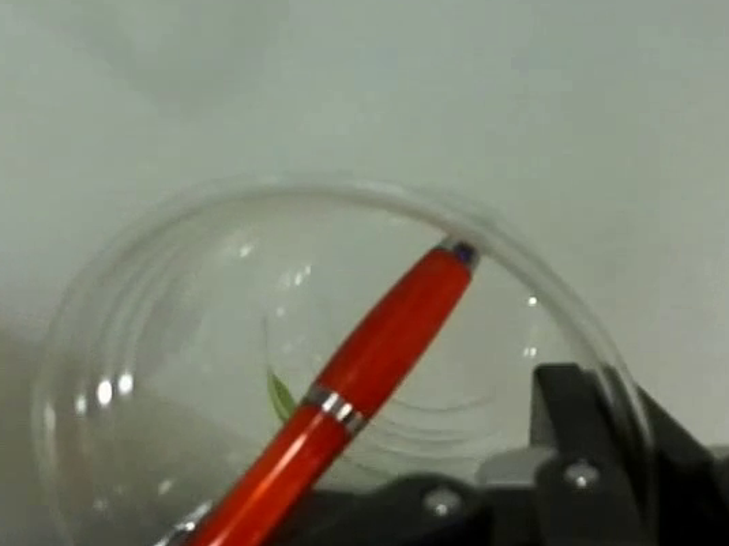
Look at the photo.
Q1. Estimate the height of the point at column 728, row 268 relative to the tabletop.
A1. roughly 0.0 cm

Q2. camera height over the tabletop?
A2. roughly 25.6 cm

